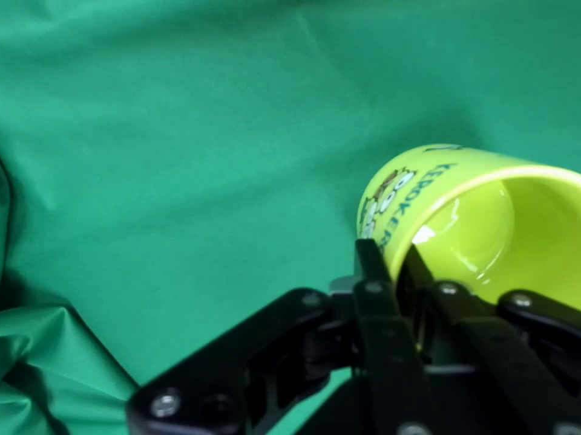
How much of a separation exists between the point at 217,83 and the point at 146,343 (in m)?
0.163

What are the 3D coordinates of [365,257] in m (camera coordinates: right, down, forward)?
(0.026, 0.014, 0.152)

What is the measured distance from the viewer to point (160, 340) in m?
0.277

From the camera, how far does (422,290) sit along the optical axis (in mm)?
130

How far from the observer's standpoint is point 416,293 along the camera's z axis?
13.4 centimetres

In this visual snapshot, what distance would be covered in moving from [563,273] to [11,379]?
0.308 metres

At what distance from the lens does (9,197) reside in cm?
27.1

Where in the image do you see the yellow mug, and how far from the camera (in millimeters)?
[451, 181], 147 millimeters

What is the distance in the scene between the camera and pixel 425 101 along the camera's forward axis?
0.785 ft

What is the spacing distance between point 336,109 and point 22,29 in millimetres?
182

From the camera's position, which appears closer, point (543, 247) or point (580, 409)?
point (580, 409)

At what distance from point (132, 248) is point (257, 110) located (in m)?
0.111

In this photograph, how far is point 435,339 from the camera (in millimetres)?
123

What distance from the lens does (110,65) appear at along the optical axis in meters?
0.254

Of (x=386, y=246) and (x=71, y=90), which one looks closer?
(x=386, y=246)

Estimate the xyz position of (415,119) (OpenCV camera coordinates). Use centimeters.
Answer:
(6.9, -5.4, 24.1)

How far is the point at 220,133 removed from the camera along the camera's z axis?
25.4cm

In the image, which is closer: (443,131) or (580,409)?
(580,409)
